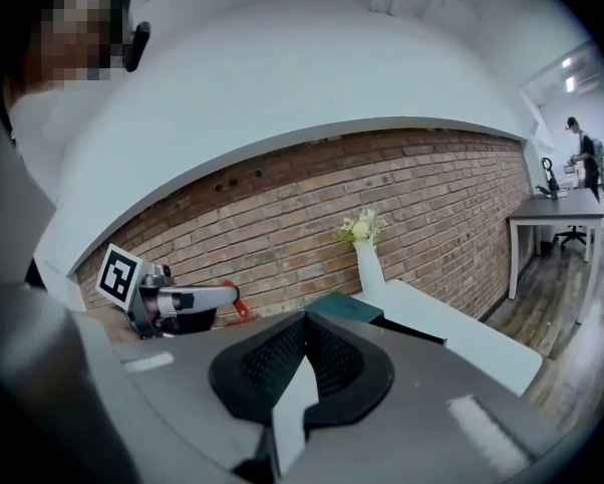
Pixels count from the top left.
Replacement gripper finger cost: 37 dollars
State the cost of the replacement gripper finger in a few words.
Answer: 37 dollars
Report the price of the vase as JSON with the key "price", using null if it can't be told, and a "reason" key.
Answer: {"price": null, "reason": "The photo doesn't show what the vase cost."}
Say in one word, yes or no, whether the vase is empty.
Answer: No
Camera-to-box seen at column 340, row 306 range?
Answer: 0.458 m, roughly.
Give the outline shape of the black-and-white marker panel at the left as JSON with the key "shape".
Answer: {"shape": "square"}
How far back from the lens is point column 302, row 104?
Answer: 0.449 m from the camera.
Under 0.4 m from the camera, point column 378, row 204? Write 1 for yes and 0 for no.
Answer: 0
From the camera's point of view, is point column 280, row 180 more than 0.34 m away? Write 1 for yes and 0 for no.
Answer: 1
